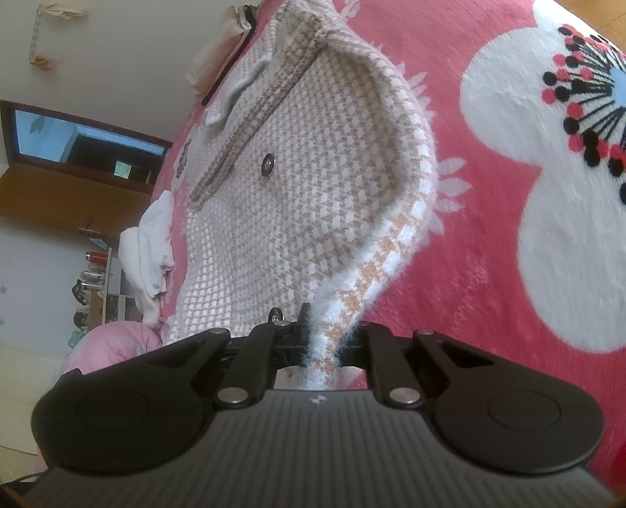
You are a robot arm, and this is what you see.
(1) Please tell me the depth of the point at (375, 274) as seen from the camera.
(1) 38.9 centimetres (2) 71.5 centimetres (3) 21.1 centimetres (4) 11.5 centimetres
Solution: (4) 11.5 centimetres
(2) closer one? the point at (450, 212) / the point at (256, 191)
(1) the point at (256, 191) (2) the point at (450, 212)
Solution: (2) the point at (450, 212)
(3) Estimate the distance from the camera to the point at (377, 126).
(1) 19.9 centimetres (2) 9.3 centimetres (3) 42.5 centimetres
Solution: (1) 19.9 centimetres
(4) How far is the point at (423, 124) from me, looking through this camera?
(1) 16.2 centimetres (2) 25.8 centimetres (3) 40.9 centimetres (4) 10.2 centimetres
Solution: (1) 16.2 centimetres
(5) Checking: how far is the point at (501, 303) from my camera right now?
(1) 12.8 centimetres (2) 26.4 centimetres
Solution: (1) 12.8 centimetres
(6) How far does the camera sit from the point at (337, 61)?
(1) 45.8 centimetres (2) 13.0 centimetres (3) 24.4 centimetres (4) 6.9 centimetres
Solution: (3) 24.4 centimetres
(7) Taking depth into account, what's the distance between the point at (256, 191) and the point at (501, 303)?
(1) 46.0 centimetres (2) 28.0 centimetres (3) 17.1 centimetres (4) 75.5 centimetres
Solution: (2) 28.0 centimetres
